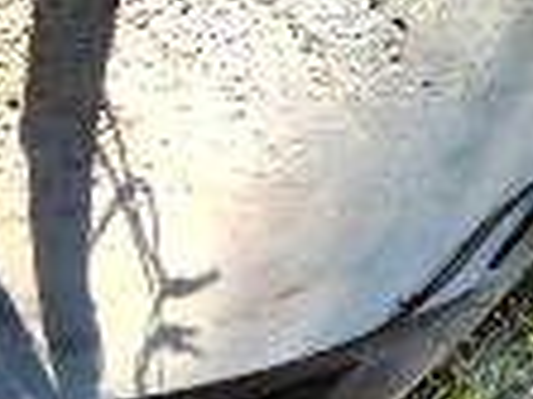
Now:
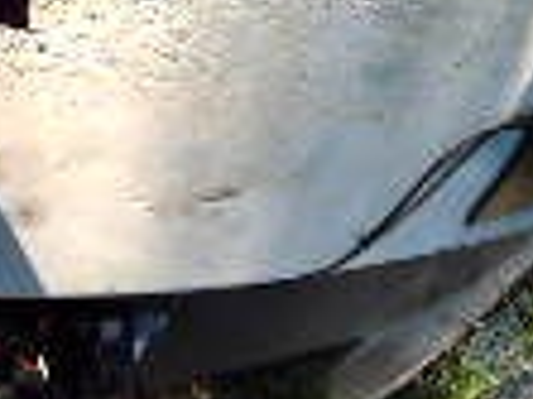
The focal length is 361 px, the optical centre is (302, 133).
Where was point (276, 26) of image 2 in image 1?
[372, 129]
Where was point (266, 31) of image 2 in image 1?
[362, 136]
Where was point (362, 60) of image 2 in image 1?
[441, 149]
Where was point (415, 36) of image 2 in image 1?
[489, 118]
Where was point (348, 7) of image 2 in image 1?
[441, 100]
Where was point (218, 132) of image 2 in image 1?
[298, 238]
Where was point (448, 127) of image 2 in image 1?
[496, 194]
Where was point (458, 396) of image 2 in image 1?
out of view
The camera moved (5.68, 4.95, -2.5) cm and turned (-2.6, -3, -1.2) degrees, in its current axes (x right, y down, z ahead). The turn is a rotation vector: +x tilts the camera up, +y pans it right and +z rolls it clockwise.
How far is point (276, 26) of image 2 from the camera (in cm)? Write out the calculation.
Match in image 1: (372, 129)
Lens distortion: small
Without the rotation = (372, 129) rotated by (2.6, 3, 1.2) degrees = (392, 114)
Parallax in x = 392 - 276 = 116 px
Pixels from centre = 392 - 302 = 90 px
Depth = (focal length · move right - pixels from centre · move ahead) / parallax = (361 · 5.68 - 90 · (-2.5)) / 116 = (2050.48 - (-225)) / 116 = 2275.48 / 116 = 19.6 cm
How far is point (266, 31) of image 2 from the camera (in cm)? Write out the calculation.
Match in image 1: (362, 136)
Lens distortion: small
Without the rotation = (362, 136) rotated by (2.6, 3, 1.2) degrees = (382, 121)
Parallax in x = 382 - 266 = 116 px
Pixels from centre = 382 - 302 = 80 px
Depth = (focal length · move right - pixels from centre · move ahead) / parallax = (361 · 5.68 - 80 · (-2.5)) / 116 = (2050.48 - (-200)) / 116 = 2250.48 / 116 = 19.4 cm
